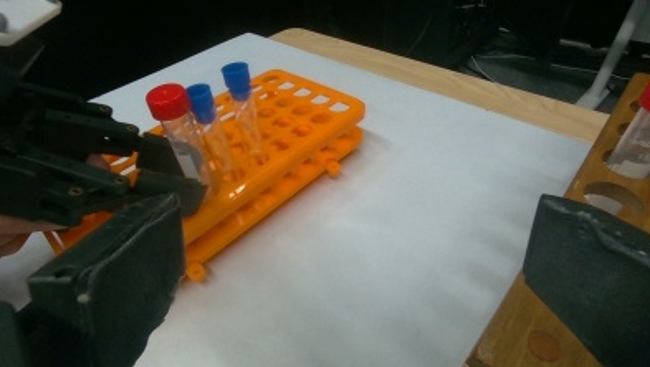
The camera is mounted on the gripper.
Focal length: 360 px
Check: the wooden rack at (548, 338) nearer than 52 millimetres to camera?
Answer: nope
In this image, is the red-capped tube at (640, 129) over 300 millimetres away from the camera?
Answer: nope
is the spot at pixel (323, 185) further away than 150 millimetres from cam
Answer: yep
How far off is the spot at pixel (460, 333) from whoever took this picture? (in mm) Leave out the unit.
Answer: 207
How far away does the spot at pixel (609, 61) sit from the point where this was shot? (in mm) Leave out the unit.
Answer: 1349
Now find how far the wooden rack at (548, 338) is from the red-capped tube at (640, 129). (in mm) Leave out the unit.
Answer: 104
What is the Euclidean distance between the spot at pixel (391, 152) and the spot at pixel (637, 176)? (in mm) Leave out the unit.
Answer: 185
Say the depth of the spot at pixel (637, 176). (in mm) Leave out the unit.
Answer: 169
